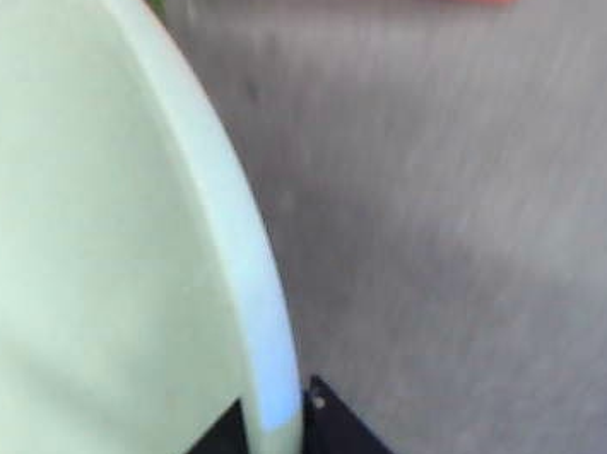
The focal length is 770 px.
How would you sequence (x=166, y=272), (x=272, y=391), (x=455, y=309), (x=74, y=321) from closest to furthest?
1. (x=272, y=391)
2. (x=166, y=272)
3. (x=74, y=321)
4. (x=455, y=309)

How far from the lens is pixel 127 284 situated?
0.16 metres

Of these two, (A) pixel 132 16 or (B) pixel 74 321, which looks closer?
(A) pixel 132 16

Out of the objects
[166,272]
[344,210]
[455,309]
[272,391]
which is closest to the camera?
[272,391]

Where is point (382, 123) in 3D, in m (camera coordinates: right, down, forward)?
(0.034, -0.044, 0.333)

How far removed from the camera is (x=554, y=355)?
0.964ft

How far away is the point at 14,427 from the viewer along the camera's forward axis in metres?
0.20

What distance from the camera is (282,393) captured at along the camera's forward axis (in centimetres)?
10.1

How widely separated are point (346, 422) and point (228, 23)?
29.4cm

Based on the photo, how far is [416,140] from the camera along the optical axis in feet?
1.07

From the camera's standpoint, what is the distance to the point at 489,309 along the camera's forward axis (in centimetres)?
30.3

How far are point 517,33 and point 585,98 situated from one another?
40mm

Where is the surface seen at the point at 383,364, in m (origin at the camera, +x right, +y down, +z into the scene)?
(0.032, 0.055, 0.310)

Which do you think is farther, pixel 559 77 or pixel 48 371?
pixel 559 77

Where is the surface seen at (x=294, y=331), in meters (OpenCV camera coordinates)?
(-0.004, 0.044, 0.323)

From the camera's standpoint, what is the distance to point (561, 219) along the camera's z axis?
0.30 meters

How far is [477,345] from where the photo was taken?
0.989 ft

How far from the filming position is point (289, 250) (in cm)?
33.3

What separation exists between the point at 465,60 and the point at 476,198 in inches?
2.38

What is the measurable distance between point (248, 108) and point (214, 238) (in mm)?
268

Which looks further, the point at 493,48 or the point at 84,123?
the point at 493,48

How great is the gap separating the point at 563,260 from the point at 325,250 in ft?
0.31

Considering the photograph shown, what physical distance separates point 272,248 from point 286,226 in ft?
0.04
